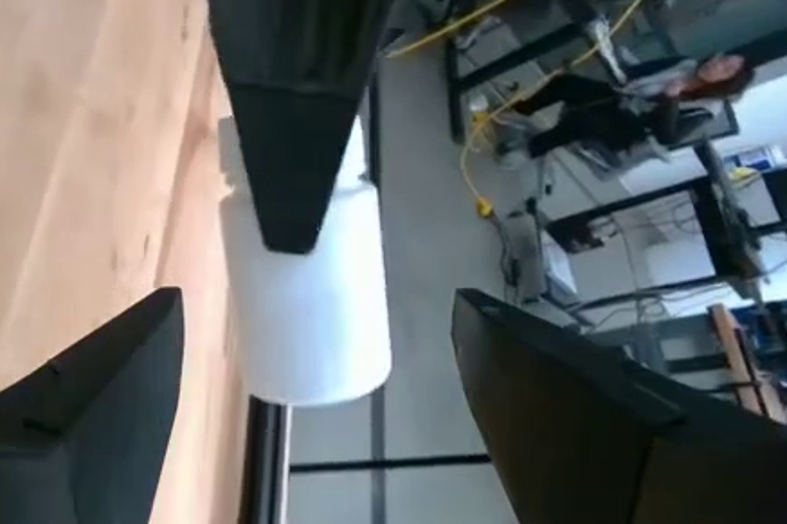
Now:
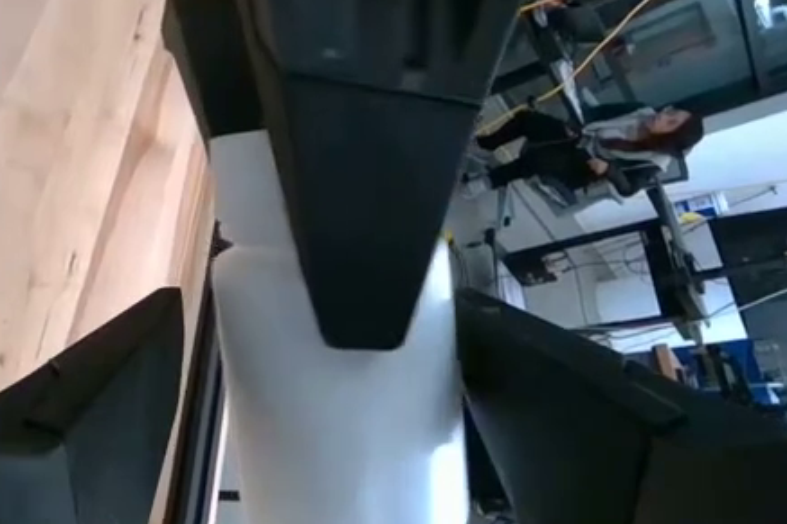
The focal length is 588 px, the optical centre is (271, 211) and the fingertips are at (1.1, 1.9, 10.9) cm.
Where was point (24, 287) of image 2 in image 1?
[109, 267]
